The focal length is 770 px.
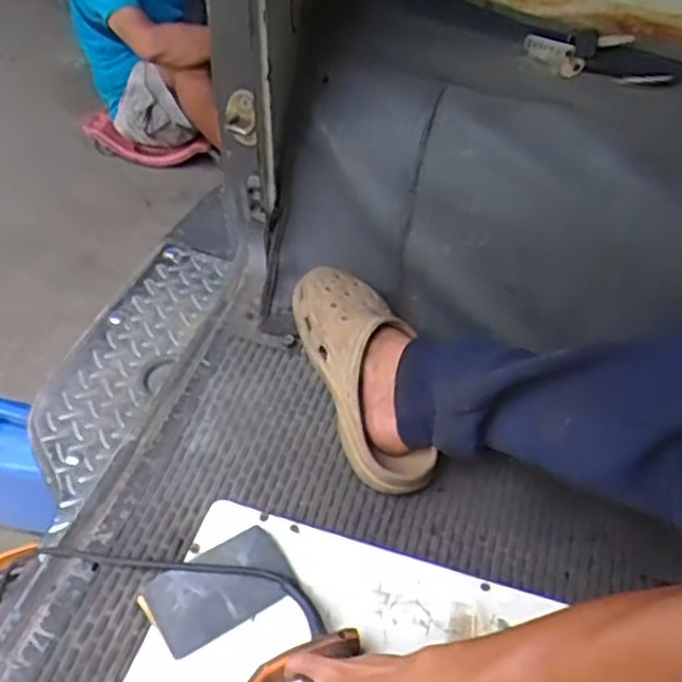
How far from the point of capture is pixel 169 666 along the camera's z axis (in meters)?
0.595

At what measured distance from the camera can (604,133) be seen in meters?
0.745

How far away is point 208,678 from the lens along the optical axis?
1.933 ft

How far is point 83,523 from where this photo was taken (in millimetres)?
735

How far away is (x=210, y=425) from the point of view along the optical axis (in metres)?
0.766

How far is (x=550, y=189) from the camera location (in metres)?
0.749

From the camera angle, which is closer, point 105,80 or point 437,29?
point 437,29

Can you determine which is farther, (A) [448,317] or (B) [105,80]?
(B) [105,80]

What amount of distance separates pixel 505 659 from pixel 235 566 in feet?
0.926

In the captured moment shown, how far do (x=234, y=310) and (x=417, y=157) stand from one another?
0.289 metres

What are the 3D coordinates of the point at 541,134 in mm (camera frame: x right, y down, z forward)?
(194, -200, 751)

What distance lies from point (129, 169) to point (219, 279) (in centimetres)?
179.1

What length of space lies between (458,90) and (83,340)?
57.7 centimetres

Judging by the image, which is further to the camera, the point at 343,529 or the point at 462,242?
the point at 462,242

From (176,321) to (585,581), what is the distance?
64.5 centimetres

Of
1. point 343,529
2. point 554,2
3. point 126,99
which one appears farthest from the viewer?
point 126,99

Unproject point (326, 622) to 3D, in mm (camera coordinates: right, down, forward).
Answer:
(-12, 235, 628)

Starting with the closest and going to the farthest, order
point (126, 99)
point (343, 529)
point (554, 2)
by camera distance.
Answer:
point (343, 529) < point (554, 2) < point (126, 99)

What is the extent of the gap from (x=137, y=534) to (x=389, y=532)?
228 mm

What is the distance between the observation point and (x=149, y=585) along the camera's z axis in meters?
0.636

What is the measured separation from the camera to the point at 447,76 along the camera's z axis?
2.675ft

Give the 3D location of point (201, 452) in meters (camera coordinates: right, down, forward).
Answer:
(-0.136, 0.109, 0.744)

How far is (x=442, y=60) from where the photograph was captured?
82.4 centimetres
